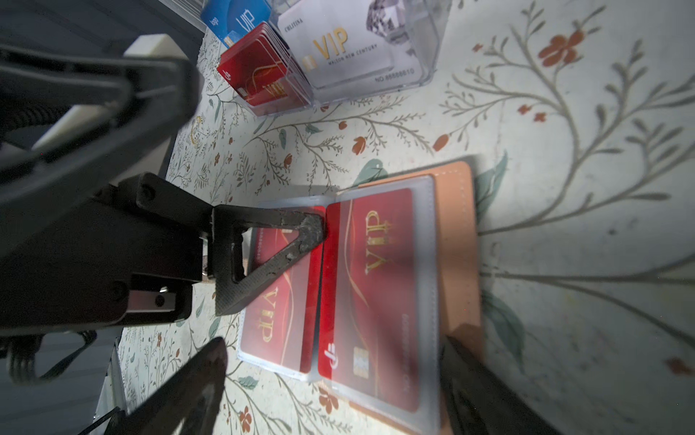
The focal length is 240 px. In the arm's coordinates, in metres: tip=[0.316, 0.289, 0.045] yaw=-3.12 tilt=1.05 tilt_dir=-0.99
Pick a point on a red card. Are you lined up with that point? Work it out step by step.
Red card: pixel (367, 332)
Going straight down, the gripper lands at: (366, 345)
Error right in the picture ≈ 0.001 m
Error up in the picture ≈ 0.005 m
Picture right, in the arm's axes = (cos(yaw), sin(yaw)) = (cos(-3.12), sin(-3.12)) = (-1.000, -0.022)
Picture up, in the arm's axes = (-sin(yaw), cos(yaw)) = (0.022, -1.000)
Move = error right × picture right + error up × picture up = 0.001 × (-1.000, -0.022) + 0.005 × (0.022, -1.000) = (-0.001, -0.005) m
Target = tip + move = (0.316, 0.289) + (-0.001, -0.005) = (0.315, 0.284) m
Length of the move = √((-0.001)² + (-0.005)²) = 0.005 m
Lined up (within 0.02 m)? 0.005 < 0.02, so yes
